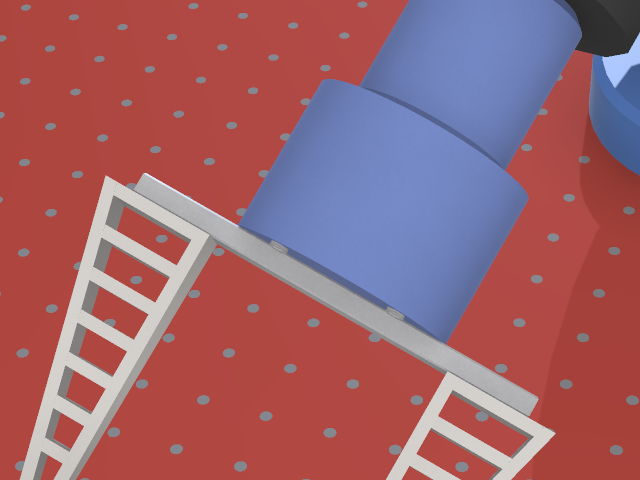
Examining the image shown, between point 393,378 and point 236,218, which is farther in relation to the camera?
point 236,218

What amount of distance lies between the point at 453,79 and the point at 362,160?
3.3cm

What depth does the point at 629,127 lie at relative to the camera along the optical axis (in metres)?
0.808

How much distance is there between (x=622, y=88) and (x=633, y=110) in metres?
0.014

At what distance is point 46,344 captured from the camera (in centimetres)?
76.1

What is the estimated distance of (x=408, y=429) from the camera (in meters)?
0.721

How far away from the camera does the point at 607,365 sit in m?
0.742

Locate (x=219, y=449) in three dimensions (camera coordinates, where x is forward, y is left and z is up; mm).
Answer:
(717, 39, -82)

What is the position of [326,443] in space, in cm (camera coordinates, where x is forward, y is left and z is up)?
(71.8, -0.3, -7.9)

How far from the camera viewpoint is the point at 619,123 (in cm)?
81.3

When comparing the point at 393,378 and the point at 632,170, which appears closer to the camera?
the point at 393,378

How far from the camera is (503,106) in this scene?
47.4cm

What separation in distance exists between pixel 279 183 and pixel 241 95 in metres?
0.408

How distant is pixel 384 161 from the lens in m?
0.459

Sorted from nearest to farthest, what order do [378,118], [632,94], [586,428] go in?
[378,118]
[586,428]
[632,94]

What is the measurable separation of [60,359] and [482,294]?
0.323 m

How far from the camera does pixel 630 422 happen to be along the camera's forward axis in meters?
0.720

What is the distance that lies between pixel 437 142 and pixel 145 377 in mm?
314

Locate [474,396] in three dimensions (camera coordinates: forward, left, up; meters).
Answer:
(0.472, -0.040, -0.040)

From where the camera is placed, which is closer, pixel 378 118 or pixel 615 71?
pixel 378 118

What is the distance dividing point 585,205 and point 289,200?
0.367m

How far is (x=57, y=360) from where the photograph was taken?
0.481m

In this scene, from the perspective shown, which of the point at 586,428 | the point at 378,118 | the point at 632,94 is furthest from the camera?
the point at 632,94
